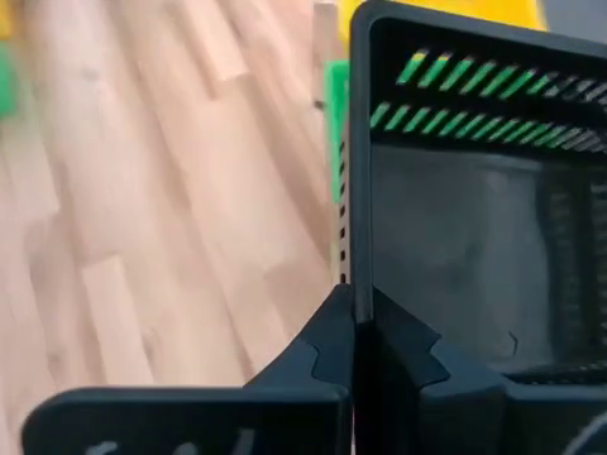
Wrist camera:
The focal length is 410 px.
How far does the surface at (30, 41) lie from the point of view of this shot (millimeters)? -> 583 mm.
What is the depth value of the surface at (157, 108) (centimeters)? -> 53.6 cm.
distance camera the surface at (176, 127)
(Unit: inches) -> 20.7 in.
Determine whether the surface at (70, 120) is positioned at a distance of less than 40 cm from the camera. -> No.
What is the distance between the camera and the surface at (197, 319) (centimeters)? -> 43.3 cm.
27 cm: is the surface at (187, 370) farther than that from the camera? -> Yes.
